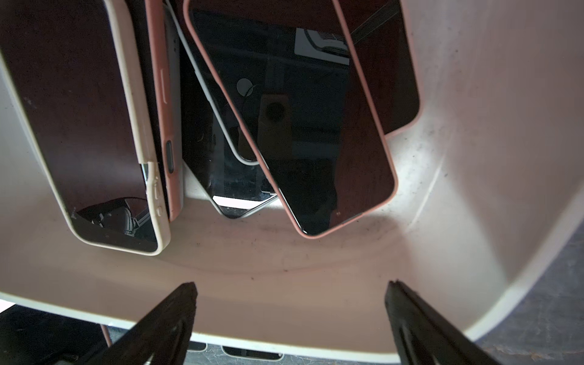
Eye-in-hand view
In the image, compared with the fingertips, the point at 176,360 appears lower.
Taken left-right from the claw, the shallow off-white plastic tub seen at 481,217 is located 0.10 meters to the right.
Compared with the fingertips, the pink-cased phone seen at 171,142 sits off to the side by 0.08 meters to the left.
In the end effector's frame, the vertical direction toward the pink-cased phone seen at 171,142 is up.
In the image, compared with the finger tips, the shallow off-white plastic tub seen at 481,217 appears higher.
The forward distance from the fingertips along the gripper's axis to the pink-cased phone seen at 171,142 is 0.07 meters.
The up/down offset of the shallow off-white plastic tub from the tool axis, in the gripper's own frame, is 0.02 meters up.
